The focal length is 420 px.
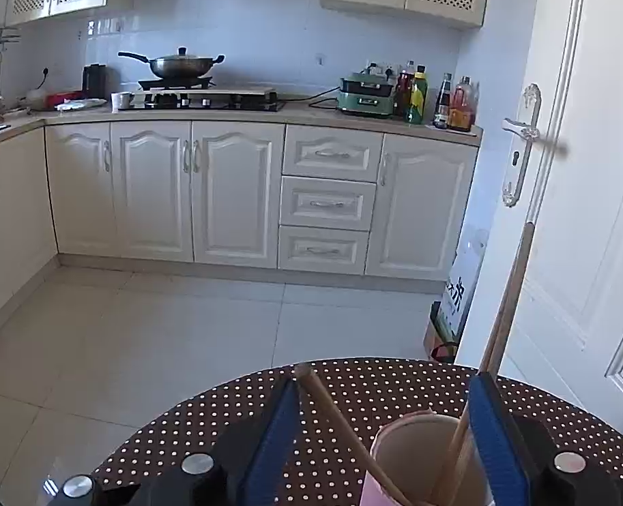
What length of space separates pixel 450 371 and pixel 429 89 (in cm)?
164.9

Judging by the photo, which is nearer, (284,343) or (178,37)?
(284,343)

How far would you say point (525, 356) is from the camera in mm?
702

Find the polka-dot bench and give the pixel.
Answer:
[572,442]

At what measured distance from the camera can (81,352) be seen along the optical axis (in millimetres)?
1411

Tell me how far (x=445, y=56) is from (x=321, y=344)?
1513 mm

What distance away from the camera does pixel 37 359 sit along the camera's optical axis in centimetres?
133.7

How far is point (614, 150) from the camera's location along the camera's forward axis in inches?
19.12

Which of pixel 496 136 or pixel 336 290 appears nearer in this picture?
pixel 496 136

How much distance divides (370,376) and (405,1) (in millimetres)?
1760

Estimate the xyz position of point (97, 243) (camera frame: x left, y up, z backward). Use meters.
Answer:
(1.059, 0.062, -1.903)

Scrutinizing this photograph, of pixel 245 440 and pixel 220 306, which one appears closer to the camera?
pixel 245 440

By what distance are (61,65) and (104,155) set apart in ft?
3.00

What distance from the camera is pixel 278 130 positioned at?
164.9cm

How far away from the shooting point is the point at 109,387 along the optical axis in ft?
4.19

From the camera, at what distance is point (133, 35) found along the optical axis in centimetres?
193.4

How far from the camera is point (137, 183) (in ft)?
5.77

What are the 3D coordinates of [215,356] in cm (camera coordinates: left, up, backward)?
(35.4, -36.5, -147.1)
